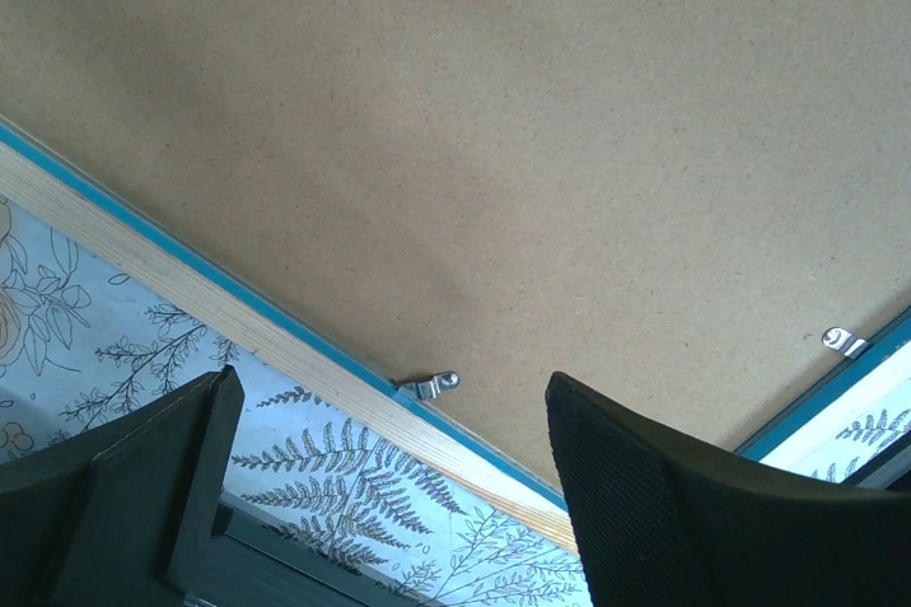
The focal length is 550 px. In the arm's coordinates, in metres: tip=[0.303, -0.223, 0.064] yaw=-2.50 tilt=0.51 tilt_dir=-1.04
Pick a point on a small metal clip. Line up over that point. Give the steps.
Small metal clip: pixel (425, 391)
Where the gripper would land: (382, 319)
Offset right in the picture ≈ 0.015 m
Offset up in the picture ≈ -0.027 m
Picture right, in the arm's axes = (cos(yaw), sin(yaw)) = (cos(-2.50), sin(-2.50)) = (-0.801, -0.598)
Picture up, in the arm's axes = (-sin(yaw), cos(yaw)) = (0.598, -0.801)
Move = offset right * picture right + offset up * picture up = 0.015 * (-0.801, -0.598) + (-0.027) * (0.598, -0.801) = (-0.028, 0.013) m
Goal = tip + move = (0.303, -0.223) + (-0.028, 0.013) = (0.275, -0.210) m
Distance to move = sqrt((-0.028)^2 + 0.013^2) = 0.031 m
Lined up before moving (within 0.02 m)? 0.031 >= 0.02, so no
